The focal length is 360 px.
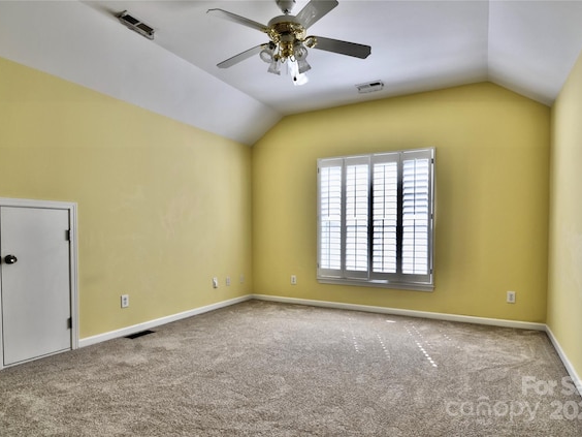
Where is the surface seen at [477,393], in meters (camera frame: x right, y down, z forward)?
(1.33, 1.25, 2.55)

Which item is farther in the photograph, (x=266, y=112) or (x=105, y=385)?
(x=266, y=112)

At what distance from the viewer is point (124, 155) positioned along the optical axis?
4031 millimetres

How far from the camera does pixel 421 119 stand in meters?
4.66

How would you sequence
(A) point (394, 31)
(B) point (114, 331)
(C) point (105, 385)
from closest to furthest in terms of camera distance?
(C) point (105, 385), (A) point (394, 31), (B) point (114, 331)

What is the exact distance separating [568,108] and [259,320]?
3.91 metres

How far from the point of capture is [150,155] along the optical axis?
170 inches

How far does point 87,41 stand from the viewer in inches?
126

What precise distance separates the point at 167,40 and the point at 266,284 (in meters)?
3.75

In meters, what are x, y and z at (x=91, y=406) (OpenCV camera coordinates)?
(-1.32, 1.24, 2.41)

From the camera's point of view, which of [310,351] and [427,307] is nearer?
[310,351]

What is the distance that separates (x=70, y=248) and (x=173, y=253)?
1.29m

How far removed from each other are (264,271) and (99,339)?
105 inches

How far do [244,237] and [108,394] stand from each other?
3.43 metres

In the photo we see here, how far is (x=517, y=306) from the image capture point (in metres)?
4.12

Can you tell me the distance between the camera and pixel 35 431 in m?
2.13

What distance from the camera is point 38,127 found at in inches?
129

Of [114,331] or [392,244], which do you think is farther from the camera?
[392,244]

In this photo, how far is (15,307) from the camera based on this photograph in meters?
3.11

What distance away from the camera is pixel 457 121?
4447 millimetres

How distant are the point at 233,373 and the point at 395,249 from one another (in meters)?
2.70

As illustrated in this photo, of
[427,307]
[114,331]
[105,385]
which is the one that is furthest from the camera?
[427,307]

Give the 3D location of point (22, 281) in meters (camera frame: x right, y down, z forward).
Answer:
(-2.32, 0.54, 3.16)
